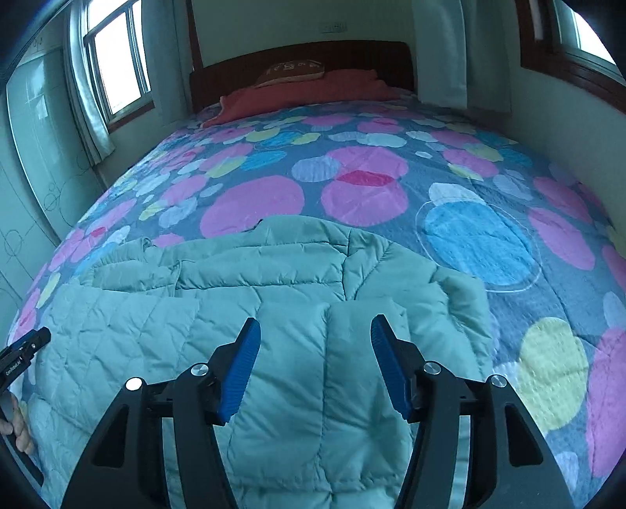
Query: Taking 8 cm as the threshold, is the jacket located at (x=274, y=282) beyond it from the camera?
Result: yes
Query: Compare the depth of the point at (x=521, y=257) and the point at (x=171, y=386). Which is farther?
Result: Given the point at (x=521, y=257) and the point at (x=171, y=386), the farther one from the lens is the point at (x=521, y=257).
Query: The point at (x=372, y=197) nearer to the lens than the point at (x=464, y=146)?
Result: yes
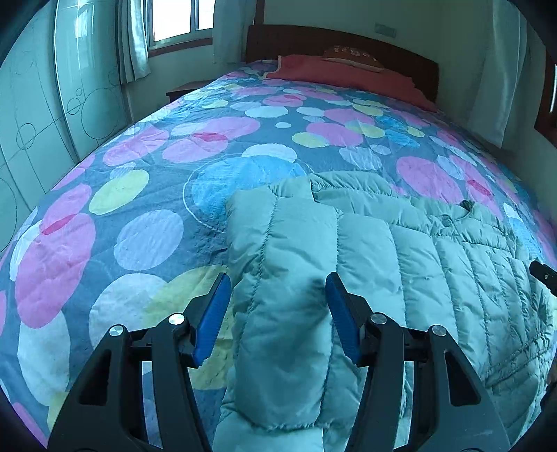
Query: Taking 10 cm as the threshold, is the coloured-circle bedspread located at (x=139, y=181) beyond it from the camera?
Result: yes
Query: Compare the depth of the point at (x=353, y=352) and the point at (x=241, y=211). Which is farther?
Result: Given the point at (x=353, y=352) and the point at (x=241, y=211), the farther one from the lens is the point at (x=241, y=211).
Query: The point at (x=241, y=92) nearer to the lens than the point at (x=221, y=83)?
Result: yes
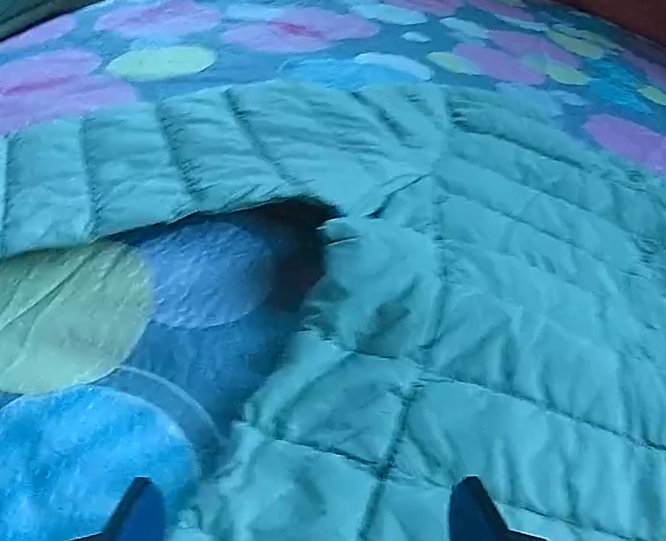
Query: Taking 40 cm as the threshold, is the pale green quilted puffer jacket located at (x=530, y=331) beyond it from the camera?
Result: no
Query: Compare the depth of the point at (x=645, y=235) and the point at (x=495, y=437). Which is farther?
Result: Given the point at (x=645, y=235) and the point at (x=495, y=437), the farther one from the lens is the point at (x=645, y=235).
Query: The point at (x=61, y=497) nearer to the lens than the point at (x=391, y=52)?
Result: yes
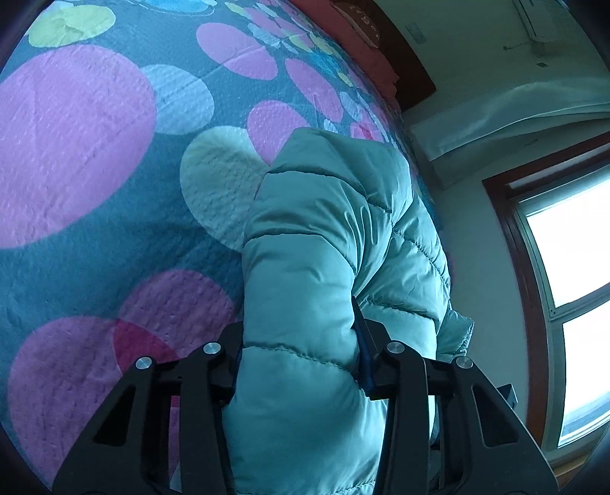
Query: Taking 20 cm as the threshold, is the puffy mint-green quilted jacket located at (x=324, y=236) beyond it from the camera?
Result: no
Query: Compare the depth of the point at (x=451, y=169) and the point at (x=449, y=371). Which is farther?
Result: Given the point at (x=451, y=169) and the point at (x=449, y=371), the farther one from the lens is the point at (x=451, y=169).
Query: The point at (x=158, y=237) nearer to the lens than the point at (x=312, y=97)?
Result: yes
